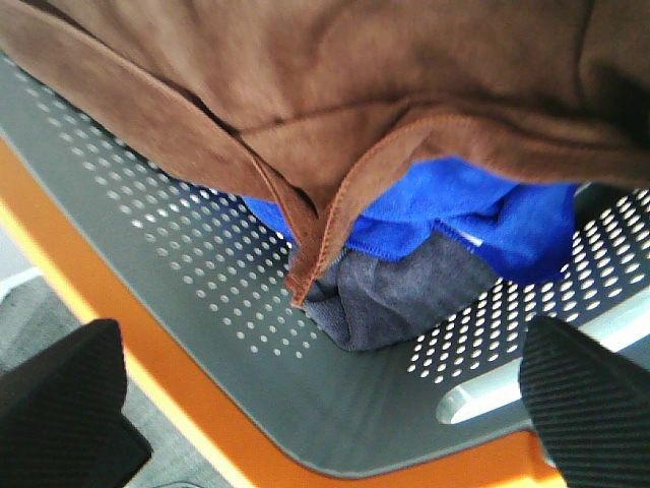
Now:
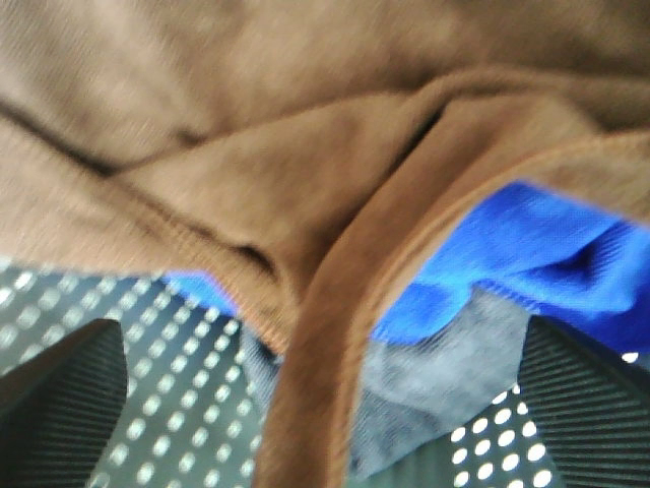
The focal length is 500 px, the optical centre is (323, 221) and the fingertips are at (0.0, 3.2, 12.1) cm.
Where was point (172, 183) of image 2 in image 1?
[264, 143]
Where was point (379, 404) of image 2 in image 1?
[370, 304]
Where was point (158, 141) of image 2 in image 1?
[262, 120]
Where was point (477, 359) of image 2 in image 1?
[434, 279]
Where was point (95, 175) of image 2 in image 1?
[226, 133]
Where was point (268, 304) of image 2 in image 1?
[307, 230]
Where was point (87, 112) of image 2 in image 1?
[229, 100]
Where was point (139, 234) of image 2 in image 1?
[243, 169]
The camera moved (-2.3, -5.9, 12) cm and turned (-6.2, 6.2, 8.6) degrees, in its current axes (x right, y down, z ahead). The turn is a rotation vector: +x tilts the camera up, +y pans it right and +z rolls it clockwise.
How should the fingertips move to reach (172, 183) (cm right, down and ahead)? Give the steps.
Match in image 1: (264, 143)
Lens distortion: small
Without the rotation = (264, 143) rotated by (6.2, -6.2, -8.6) degrees = (191, 99)
Parallax in y = 99 - 183 = -84 px
Pixels from centre = 99 - 221 = -122 px
Depth = (focal length × move down - pixels from centre × move ahead) / parallax = (500 × (-5.9) - (-122) × 12) / (-84) = (-2950 - (-1464)) / (-84) = -1486 / (-84) = 17.7 cm
Right of the camera = (x - centre x) × depth / focal length = (172 - 323) × 17.7 / 500 = -5.3 cm
Down from the camera = (y - centre y) × depth / focal length = (183 - 221) × 17.7 / 500 = -1.3 cm
From the fingertips = (right, down, depth) - fingertips = (-5.3, -1.3, 17.7) - (0.0, 3.2, 12.1) = (-5.3, -4.5, 5.6) cm
Between the fingers? no
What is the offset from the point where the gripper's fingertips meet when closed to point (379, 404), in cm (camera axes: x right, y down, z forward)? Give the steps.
Match in image 1: (370, 304)
Lens distortion: small
Without the rotation = (370, 304) rotated by (6.2, -6.2, -8.6) degrees = (323, 245)
Parallax in y = 245 - 404 = -159 px
Pixels from centre = 245 - 221 = 24 px
Depth = (focal length × move down - pixels from centre × move ahead) / parallax = (500 × (-5.9) - 24 × 12) / (-159) = (-2950 - 288) / (-159) = -3238 / (-159) = 20.4 cm
Right of the camera = (x - centre x) × depth / focal length = (379 - 323) × 20.4 / 500 = 2.3 cm
Down from the camera = (y - centre y) × depth / focal length = (404 - 221) × 20.4 / 500 = 7.5 cm
From the fingertips = (right, down, depth) - fingertips = (2.3, 7.5, 20.4) - (0.0, 3.2, 12.1) = (2.3, 4.3, 8.3) cm
Between the fingers? no
